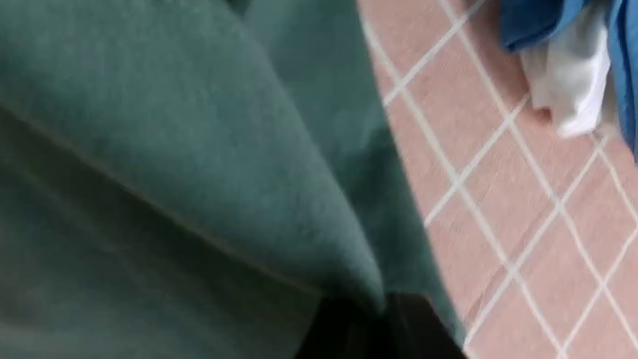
Work out how far point [560, 63] is from the camera's viewpoint.
Answer: It's about 0.296m away.
What's the straight distance from point [611, 27] over to point [613, 99]?
Answer: Approximately 0.044m.
How far back from the lens is point [623, 69]?
Answer: Roughly 0.304m from the viewpoint.
Find out if point [52, 27] is farther than 0.3m from the camera
True or false?
Answer: False
Estimate the true distance between point [549, 177] and point [560, 63].
Answer: Somewhere around 0.066m.
Is point [549, 177] less than 0.8m from the camera? True or false?
Answer: True
Give me the depth of point [613, 99].
Answer: 0.322m.
